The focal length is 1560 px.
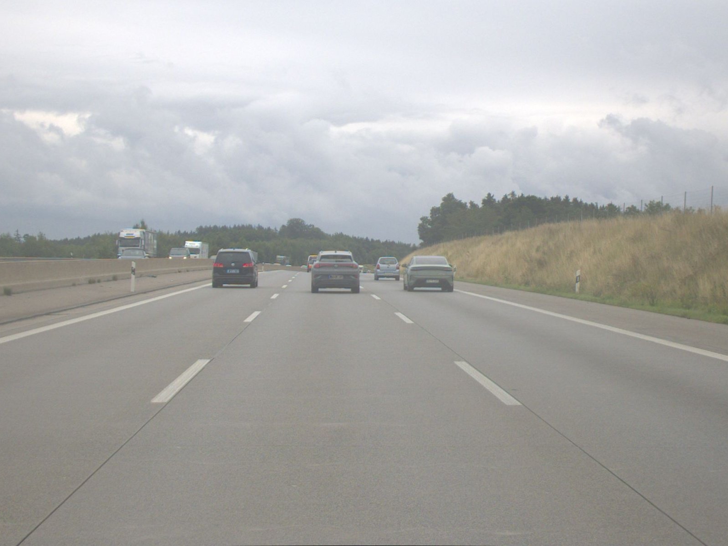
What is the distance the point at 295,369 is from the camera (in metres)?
19.8

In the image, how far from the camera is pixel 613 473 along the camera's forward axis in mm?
10879

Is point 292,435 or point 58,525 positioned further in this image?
point 292,435

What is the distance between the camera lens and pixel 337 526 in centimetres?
854

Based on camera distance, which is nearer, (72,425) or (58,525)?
(58,525)

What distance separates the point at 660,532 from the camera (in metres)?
8.58

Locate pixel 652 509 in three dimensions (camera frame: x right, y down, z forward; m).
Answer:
(1.72, 1.40, 9.34)

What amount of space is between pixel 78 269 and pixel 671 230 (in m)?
30.7

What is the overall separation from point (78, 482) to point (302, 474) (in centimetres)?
150

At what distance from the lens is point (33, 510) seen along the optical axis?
29.8ft

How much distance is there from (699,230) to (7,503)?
58793mm

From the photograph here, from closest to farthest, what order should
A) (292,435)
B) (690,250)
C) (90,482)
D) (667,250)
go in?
(90,482), (292,435), (690,250), (667,250)

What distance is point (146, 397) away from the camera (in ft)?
52.3

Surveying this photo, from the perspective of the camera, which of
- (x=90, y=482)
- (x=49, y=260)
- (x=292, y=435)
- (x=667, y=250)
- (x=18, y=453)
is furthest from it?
(x=667, y=250)

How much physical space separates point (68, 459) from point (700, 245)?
173 feet

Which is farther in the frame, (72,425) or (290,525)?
(72,425)

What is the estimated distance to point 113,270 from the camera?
203 ft

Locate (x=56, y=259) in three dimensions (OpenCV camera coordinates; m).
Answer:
(-9.73, -0.43, 49.35)

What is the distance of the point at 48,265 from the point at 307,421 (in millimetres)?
34999

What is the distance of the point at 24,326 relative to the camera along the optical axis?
3032 cm

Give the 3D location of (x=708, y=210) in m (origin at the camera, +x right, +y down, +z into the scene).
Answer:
(14.89, -2.68, 67.41)

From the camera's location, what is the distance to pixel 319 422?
13.8 m

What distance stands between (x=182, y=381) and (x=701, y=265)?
41.4 m
